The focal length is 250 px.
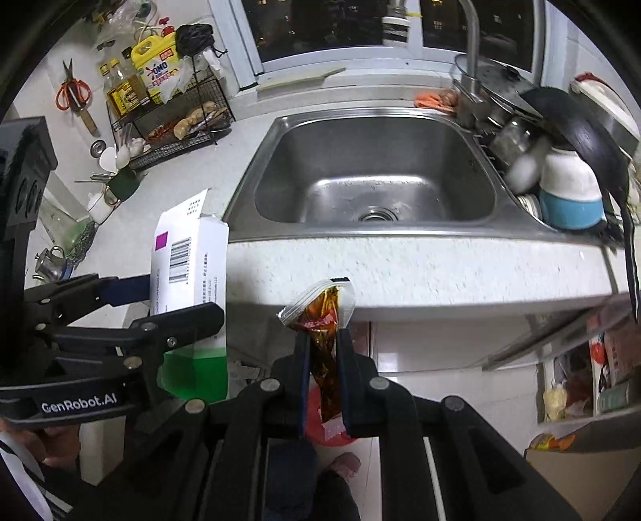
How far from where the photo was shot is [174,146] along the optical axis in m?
0.521

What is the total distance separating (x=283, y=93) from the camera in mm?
518

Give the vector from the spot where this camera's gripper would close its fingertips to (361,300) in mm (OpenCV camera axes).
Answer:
(39, -8, 121)

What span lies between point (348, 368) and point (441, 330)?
1.324 ft

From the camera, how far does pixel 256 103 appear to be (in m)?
0.541

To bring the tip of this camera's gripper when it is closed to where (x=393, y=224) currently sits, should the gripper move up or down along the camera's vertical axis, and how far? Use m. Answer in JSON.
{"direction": "up", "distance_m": 0.097}

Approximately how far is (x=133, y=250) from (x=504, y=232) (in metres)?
0.622

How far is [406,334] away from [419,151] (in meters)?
0.429

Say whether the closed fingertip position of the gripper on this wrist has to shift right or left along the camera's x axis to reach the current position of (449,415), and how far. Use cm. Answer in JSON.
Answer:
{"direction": "right", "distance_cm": 3.7}

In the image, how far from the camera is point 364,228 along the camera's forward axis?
0.299 metres

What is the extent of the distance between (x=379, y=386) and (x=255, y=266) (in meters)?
0.247

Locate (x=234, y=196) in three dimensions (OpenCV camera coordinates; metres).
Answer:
(-0.145, -0.127, 0.375)

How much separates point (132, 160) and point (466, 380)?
1448 millimetres

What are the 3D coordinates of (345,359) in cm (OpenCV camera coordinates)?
(0.9, 3.4, 9.2)

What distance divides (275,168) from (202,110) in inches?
12.85

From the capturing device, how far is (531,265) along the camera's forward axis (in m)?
0.229

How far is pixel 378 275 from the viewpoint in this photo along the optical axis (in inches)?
10.32

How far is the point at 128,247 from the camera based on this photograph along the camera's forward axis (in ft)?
1.250

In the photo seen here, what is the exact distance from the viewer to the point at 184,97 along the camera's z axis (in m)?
0.450

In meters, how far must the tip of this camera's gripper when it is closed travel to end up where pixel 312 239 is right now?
0.192

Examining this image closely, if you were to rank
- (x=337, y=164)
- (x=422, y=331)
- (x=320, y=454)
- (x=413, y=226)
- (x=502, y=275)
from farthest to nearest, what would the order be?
(x=320, y=454)
(x=337, y=164)
(x=422, y=331)
(x=413, y=226)
(x=502, y=275)

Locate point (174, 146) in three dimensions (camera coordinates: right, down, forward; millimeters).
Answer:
(-411, -351, 521)

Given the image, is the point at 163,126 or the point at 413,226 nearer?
the point at 413,226

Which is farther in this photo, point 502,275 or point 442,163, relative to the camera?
point 442,163

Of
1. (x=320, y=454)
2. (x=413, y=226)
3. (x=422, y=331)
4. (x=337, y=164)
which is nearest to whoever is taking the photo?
(x=413, y=226)

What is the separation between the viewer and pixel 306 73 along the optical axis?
0.507m

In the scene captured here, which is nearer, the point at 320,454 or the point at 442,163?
the point at 442,163
